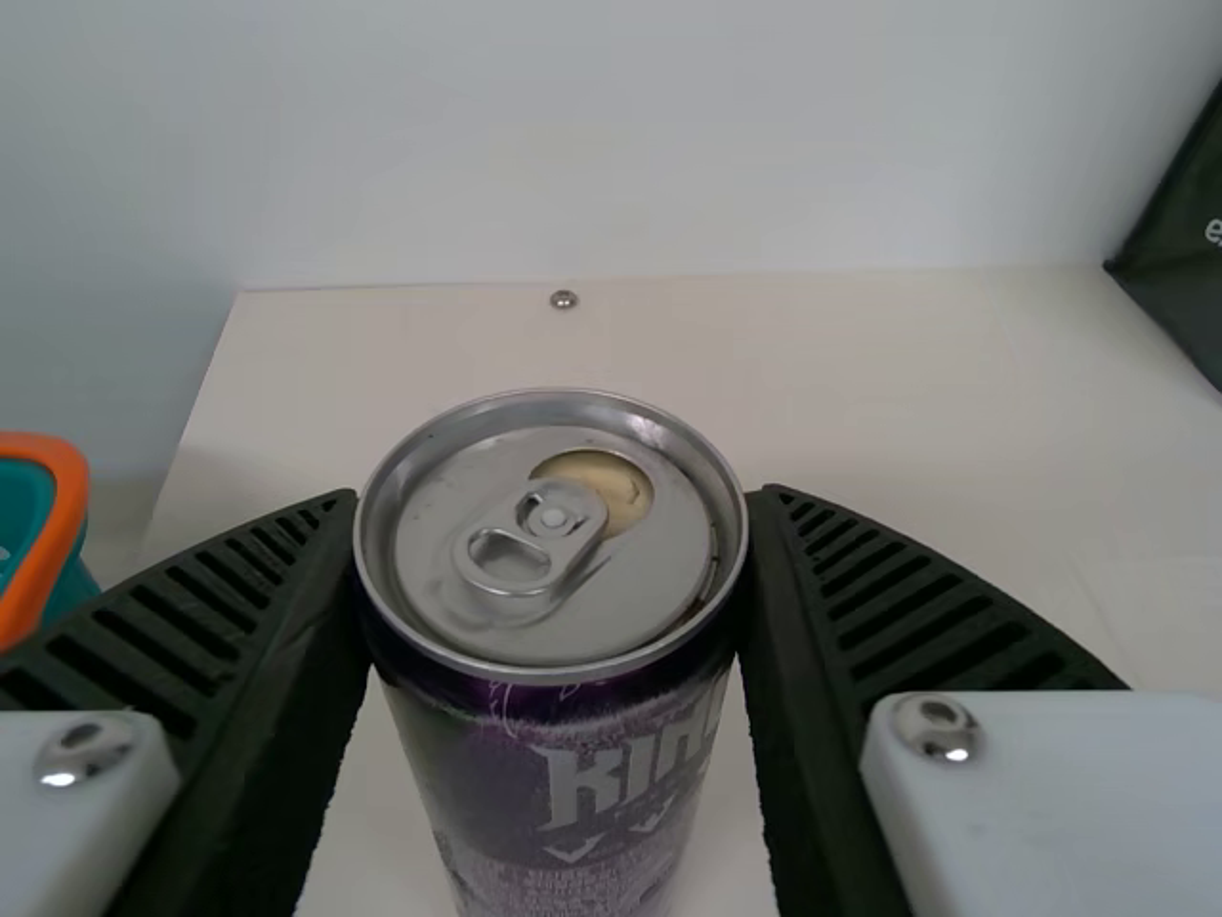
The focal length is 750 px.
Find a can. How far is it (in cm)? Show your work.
Pixel: (548, 539)
Edge pixels: (373, 653), (732, 653)
Apparent size = 732 − 373 = 359 px
Actual size ≈ 5.0 cm
Depth = focal length × actual size / apparent size = 750 × 5.0 / 359 = 10.4 cm
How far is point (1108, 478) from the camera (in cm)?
31.9
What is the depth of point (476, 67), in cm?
31.5
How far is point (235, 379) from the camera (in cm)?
33.7
